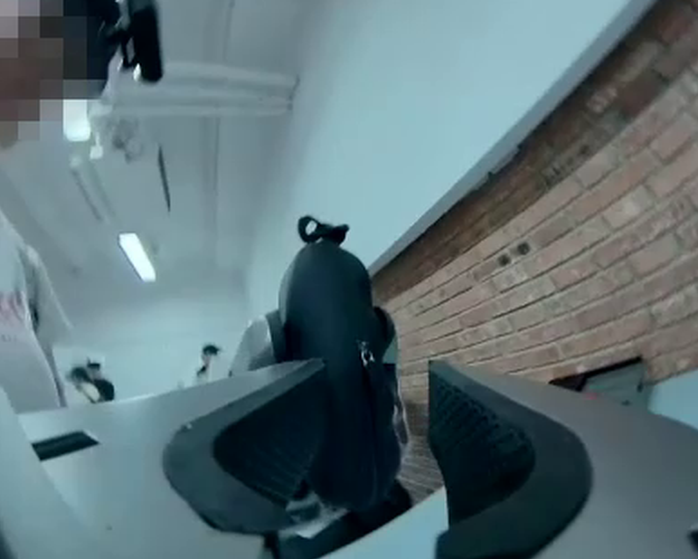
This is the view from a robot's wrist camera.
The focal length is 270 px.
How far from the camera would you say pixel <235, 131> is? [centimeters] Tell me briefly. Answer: About 191 centimeters from the camera.
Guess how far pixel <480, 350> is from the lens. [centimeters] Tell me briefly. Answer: I'd estimate 87 centimeters.
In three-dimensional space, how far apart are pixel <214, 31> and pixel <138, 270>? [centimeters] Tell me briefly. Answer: Best guess: 294 centimeters.
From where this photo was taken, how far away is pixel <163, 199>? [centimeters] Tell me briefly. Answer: 233 centimeters, roughly.
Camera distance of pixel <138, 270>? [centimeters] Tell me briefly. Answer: Estimated at 307 centimeters.
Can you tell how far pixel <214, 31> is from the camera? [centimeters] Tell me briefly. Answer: It's 127 centimeters away.
